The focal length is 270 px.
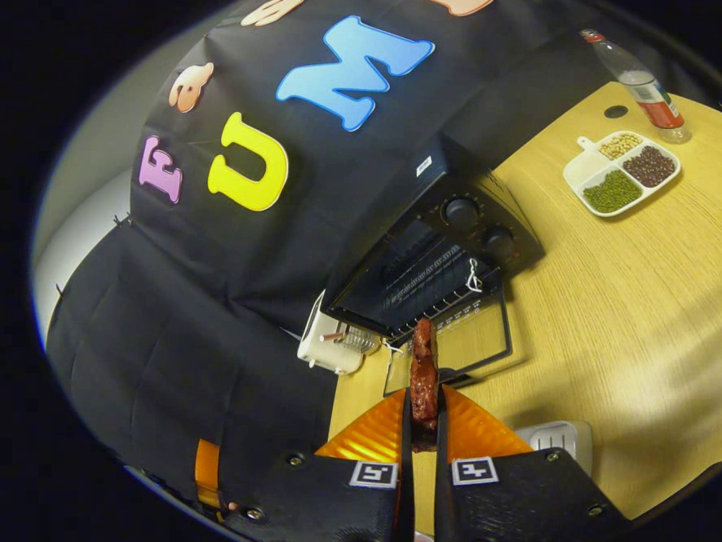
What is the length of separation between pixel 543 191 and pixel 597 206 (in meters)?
0.14

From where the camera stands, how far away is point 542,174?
0.35 meters

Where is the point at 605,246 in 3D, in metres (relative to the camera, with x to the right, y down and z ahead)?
(0.264, -0.036, 0.195)

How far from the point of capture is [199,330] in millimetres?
1253

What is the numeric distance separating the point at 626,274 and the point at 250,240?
1004 mm

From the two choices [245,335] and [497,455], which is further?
[245,335]

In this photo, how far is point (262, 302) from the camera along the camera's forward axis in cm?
106.8

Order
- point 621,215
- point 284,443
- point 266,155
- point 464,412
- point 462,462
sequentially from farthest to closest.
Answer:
point 284,443
point 266,155
point 621,215
point 464,412
point 462,462

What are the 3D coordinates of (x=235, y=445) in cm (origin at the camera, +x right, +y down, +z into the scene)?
(-66.8, 89.3, 87.7)

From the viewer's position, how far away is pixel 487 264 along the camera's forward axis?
0.32 metres

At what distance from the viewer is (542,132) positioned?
0.40m

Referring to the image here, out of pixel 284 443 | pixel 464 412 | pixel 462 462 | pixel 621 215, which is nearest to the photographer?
pixel 462 462

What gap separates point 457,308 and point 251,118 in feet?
2.44

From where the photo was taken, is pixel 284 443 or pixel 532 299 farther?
pixel 284 443

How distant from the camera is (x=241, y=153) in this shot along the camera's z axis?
657mm

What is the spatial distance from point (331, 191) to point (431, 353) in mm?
677

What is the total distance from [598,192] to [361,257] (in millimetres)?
332

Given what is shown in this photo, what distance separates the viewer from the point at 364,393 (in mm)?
564

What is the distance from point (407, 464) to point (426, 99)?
654mm

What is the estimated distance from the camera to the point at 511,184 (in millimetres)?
431

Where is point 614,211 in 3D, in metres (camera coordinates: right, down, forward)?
(0.273, -0.082, 0.182)

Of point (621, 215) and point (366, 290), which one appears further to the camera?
point (366, 290)

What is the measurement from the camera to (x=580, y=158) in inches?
10.05
